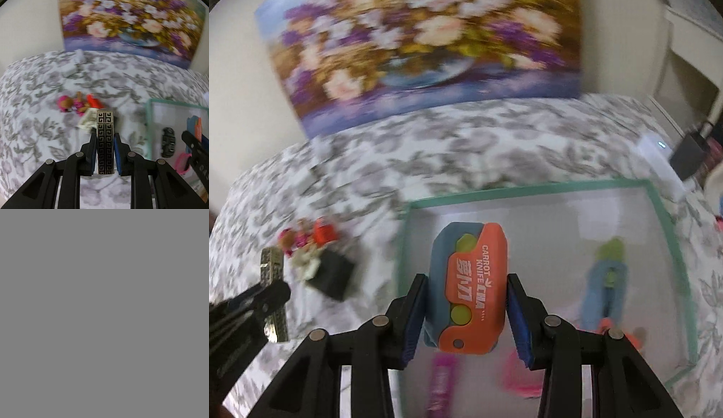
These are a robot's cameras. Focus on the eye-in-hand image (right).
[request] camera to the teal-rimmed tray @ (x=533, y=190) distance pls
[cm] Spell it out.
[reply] twenty-two centimetres
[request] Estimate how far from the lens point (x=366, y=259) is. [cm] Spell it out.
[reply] twenty-three centimetres
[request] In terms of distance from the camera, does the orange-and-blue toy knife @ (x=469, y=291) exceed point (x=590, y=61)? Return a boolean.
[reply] false
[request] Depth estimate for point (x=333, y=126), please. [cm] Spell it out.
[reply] thirty-nine centimetres
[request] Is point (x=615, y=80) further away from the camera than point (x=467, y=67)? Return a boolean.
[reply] true
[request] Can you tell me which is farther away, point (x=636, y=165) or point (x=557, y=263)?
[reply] point (x=636, y=165)
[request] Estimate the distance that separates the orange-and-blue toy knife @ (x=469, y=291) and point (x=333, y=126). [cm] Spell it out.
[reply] forty-six centimetres
